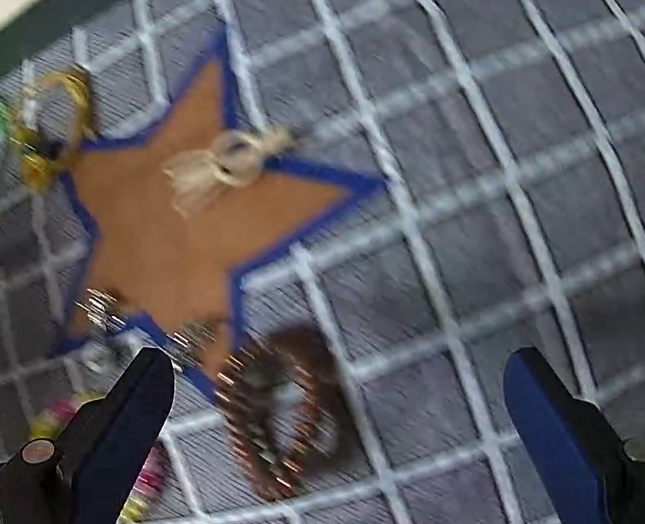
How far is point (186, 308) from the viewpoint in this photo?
6.98 inches

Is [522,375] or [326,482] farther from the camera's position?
[326,482]

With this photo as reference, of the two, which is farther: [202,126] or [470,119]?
[202,126]

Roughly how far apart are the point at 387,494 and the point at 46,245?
0.605 feet

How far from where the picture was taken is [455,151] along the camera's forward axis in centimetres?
15.8

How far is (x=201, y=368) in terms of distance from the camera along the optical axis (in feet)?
0.57

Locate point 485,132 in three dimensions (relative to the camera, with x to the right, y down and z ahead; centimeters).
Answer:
(5.8, -4.6, 15.6)

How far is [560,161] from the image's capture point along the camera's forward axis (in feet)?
0.49

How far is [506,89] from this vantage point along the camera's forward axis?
0.15 m

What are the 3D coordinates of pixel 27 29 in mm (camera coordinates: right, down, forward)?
(-154, -116, 184)

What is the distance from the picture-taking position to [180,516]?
0.17m

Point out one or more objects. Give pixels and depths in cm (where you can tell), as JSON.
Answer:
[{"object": "pale straw bow", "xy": [228, 164], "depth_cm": 17.5}, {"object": "brown bead bracelet", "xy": [285, 415]}, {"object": "yellow cord bracelet", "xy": [56, 126]}, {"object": "multicoloured bead bracelet", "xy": [144, 476]}]

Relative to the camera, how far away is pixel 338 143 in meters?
0.17

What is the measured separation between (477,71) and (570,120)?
0.130ft

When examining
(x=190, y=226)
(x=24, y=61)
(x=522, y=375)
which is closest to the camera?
(x=522, y=375)

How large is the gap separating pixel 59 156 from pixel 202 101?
0.266 ft

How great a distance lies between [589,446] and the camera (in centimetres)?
7.0
